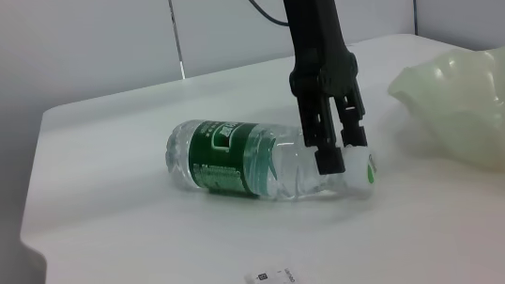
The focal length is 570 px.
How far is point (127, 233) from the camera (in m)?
0.451
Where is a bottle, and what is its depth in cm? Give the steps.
Location: (218, 156)
Opposite edges: (267, 196), (275, 125)
Span in the image = √((275 − 267)² + (196 − 125)²) = 71 px
Actual span ≈ 5.8 cm
Distance = focal length × actual span / span in the image = 570 × 5.8 / 71 = 46.6 cm
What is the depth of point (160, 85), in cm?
86.5
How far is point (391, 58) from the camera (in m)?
0.823
